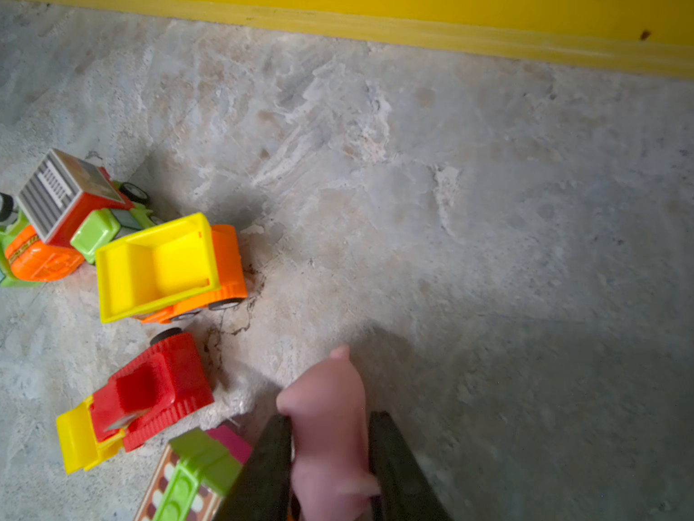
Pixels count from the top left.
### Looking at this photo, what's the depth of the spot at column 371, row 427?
About 9.3 cm

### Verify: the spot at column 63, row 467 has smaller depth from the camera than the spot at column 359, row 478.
No

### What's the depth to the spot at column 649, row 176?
About 9.9 cm

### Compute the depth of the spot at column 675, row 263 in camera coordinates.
About 9.6 cm

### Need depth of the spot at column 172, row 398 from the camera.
About 10.2 cm

